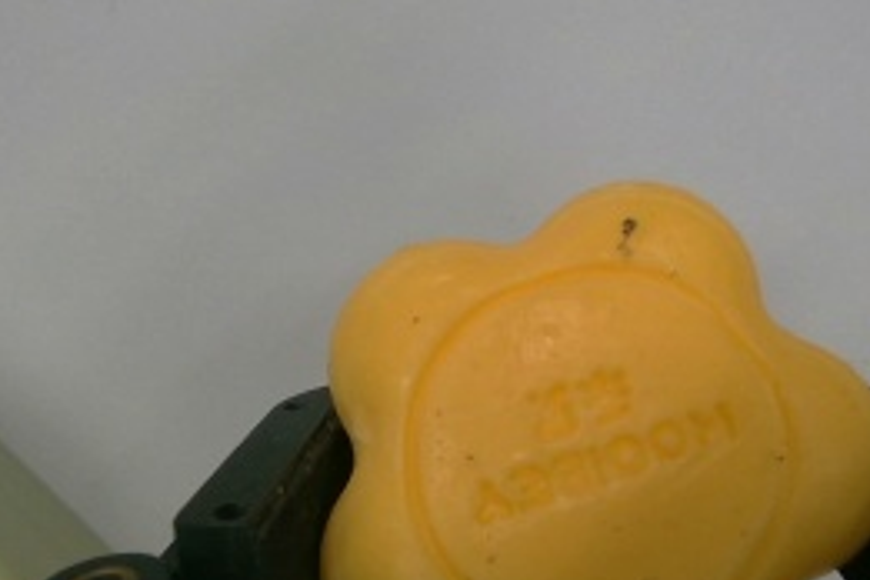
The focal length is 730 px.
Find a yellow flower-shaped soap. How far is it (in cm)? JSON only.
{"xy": [628, 465], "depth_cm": 6.8}
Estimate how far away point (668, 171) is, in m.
0.16
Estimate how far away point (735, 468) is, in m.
0.07
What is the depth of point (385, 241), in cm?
15.7
